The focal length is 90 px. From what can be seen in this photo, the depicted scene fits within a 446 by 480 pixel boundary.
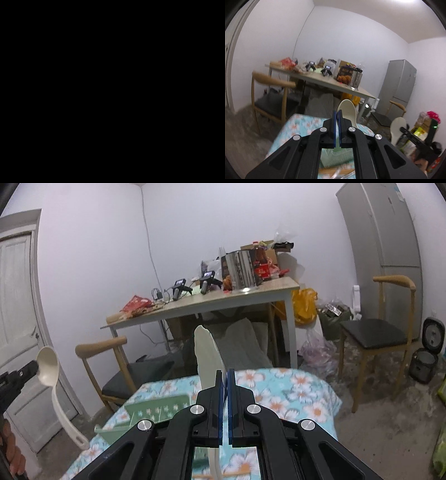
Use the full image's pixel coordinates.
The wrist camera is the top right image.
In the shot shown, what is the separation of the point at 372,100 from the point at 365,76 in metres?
0.665

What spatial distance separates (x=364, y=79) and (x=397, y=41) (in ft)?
5.775

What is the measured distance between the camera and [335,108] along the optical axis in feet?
4.639

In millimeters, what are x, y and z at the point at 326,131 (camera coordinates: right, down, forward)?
(-9, 37, 76)

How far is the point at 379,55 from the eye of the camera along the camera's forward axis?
188.2 centimetres

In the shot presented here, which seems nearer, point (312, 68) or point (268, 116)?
point (268, 116)

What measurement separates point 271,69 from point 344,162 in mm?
1034

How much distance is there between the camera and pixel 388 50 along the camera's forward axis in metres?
1.836

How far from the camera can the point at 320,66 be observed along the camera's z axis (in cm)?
159.9

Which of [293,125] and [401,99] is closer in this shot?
[293,125]

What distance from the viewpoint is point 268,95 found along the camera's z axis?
701 millimetres

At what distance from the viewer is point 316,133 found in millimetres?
72

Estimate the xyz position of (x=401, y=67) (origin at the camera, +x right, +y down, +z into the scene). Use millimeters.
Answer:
(1443, -565, 1401)

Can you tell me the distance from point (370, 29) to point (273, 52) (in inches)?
95.54

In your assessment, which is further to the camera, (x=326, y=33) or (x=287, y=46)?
(x=326, y=33)

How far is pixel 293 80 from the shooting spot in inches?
56.87

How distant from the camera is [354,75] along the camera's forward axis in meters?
0.761

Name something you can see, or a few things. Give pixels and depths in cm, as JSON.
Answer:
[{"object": "paddle", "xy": [398, 128], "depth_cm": 23.9}, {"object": "cream ladle", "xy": [348, 111], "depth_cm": 15.5}]
